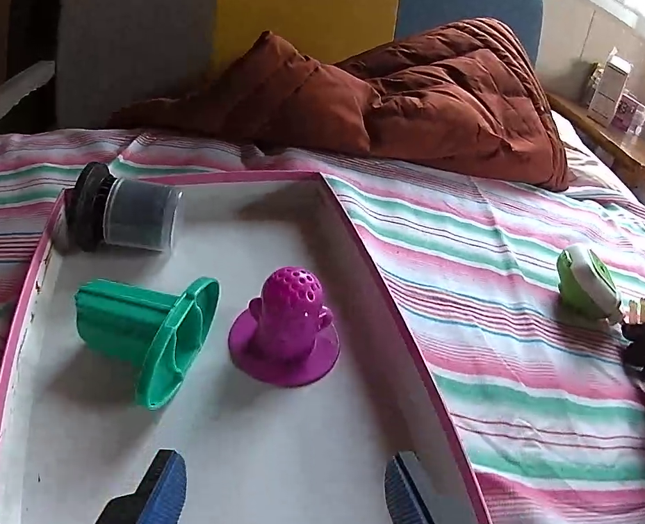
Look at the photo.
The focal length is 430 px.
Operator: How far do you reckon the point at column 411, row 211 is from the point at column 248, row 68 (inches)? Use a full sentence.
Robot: Going straight from the point at column 411, row 211 to the point at column 248, row 68 covers 7.5 inches.
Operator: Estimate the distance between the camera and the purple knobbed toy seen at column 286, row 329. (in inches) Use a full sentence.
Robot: The camera's distance to the purple knobbed toy seen at column 286, row 329 comes out to 7.5 inches.
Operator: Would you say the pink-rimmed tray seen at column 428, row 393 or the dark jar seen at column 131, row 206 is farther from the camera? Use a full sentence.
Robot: Of the pair the pink-rimmed tray seen at column 428, row 393 and the dark jar seen at column 131, row 206, the one farther out is the dark jar.
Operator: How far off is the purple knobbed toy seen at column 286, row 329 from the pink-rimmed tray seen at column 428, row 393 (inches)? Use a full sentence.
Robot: The straight-line distance between the pink-rimmed tray seen at column 428, row 393 and the purple knobbed toy seen at column 286, row 329 is 2.7 inches.
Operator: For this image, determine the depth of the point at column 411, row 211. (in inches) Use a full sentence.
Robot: Measured from the camera, the point at column 411, row 211 is 14.0 inches away.
